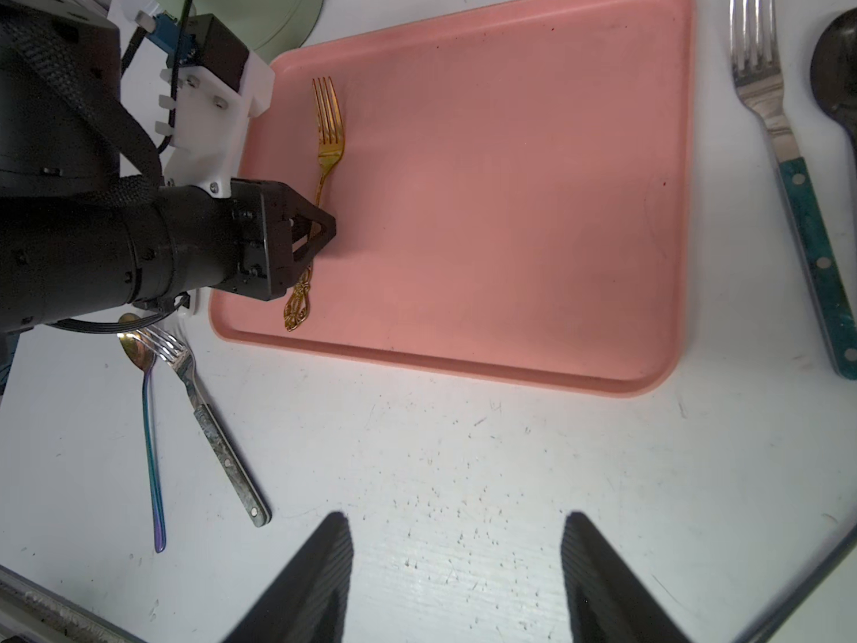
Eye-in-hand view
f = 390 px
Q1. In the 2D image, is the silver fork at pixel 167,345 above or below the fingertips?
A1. The silver fork at pixel 167,345 appears above the fingertips in the 2D image.

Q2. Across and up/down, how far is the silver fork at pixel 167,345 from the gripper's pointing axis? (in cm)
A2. The sideways and vertical offset from the gripper's axis to the silver fork at pixel 167,345 is 28.0 cm left and 10.7 cm down.

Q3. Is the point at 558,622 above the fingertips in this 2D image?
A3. No.

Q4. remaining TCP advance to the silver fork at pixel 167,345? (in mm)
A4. 257 mm along the approach axis.

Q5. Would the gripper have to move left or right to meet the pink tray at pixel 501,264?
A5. I'd say right.

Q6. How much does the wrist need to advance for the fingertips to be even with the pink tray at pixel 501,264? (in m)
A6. Around 0.199 m to go.

